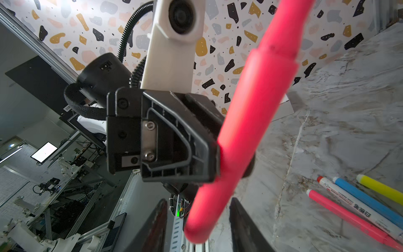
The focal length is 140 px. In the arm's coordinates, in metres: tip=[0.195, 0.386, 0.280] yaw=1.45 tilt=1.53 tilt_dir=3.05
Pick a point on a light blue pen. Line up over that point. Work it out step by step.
Light blue pen: at (366, 198)
Where the gripper would land: (199, 205)
Offset right in the image: about 0.155 m
Offset up in the image: about 0.084 m
Image right, in the arm's axes = (cos(yaw), sin(yaw)) = (cos(1.45), sin(1.45)) = (0.121, 0.993)
Image up, in the arm's axes = (-sin(yaw), cos(yaw)) = (-0.993, 0.121)
Move = offset right * image right + offset up * image up = 0.155 * (0.121, 0.993) + 0.084 * (-0.993, 0.121) = (-0.065, 0.164) m
New position = tip + move = (0.195, 0.386) + (-0.065, 0.164) = (0.130, 0.550) m
Length of the move = sqrt((-0.065)^2 + 0.164^2) = 0.176 m
Lined up already (within 0.02 m)? 0.176 >= 0.02, so no
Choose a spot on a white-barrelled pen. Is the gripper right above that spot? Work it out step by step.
White-barrelled pen: at (349, 202)
Where the gripper would land: (199, 205)
Offset right in the image: about 0.134 m
Offset up in the image: about 0.087 m
Image right, in the arm's axes = (cos(yaw), sin(yaw)) = (cos(1.45), sin(1.45)) = (0.121, 0.993)
Image up, in the arm's axes = (-sin(yaw), cos(yaw)) = (-0.993, 0.121)
Move = offset right * image right + offset up * image up = 0.134 * (0.121, 0.993) + 0.087 * (-0.993, 0.121) = (-0.070, 0.144) m
New position = tip + move = (0.195, 0.386) + (-0.070, 0.144) = (0.125, 0.530) m
Length of the move = sqrt((-0.070)^2 + 0.144^2) = 0.160 m
Lined up (within 0.02 m)? 0.160 >= 0.02, so no
